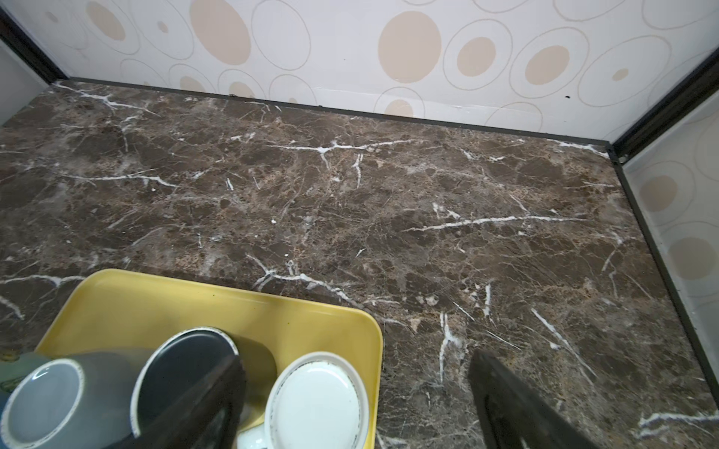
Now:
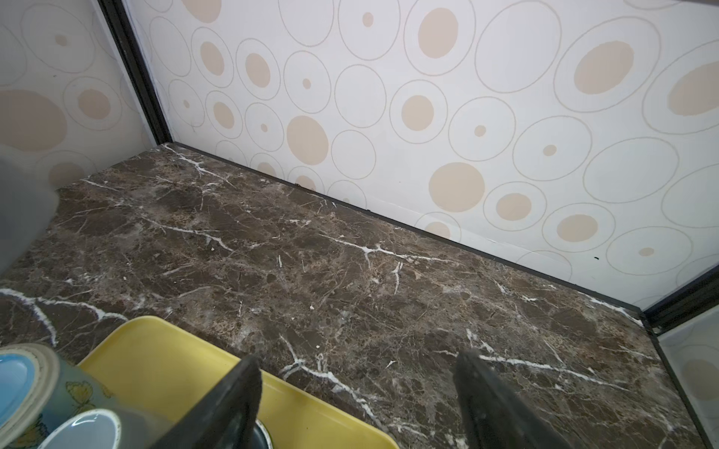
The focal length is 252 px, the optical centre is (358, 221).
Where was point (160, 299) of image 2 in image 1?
[113, 252]
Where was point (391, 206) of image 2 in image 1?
[344, 94]
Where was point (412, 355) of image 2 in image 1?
[380, 240]
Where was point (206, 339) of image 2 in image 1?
[173, 275]
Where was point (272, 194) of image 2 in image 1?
[204, 113]
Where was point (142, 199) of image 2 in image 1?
[54, 156]
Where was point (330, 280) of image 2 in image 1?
[287, 190]
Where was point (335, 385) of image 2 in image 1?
[309, 283]
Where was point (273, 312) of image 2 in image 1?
[234, 235]
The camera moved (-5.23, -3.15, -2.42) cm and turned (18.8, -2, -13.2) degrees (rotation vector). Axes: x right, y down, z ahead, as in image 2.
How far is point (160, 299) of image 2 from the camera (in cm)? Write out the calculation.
Same point in image 1: (113, 252)
Lens distortion: small
With the camera's turn undone = (113, 252) rotated by (-18.8, 2, 13.2) degrees = (106, 279)
Parallax in x = 106 - 160 = -54 px
Pixels from centre = 106 - 358 = -252 px
Depth = (focal length * move right - pixels from centre * move ahead) / parallax = (252 * (-5.23) - (-252) * (-2.42)) / (-54) = (-1317.96 - 609.84) / (-54) = -1927.8 / (-54) = 35.7 cm
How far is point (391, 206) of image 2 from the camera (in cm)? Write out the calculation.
Same point in image 1: (344, 94)
Lens distortion: small, but non-square pixels can throw off triangulation
Estimated depth ~ 58.3 cm
